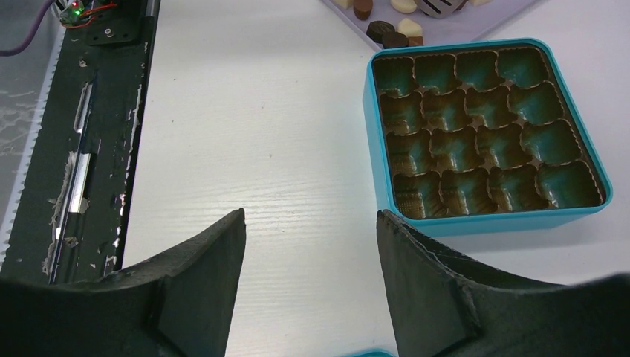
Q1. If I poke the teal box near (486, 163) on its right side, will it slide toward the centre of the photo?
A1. yes

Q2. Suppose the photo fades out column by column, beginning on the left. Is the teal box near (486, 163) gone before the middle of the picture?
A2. no

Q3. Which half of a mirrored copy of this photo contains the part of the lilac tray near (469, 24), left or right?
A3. left

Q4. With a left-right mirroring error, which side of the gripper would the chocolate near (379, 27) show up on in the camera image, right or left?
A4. left

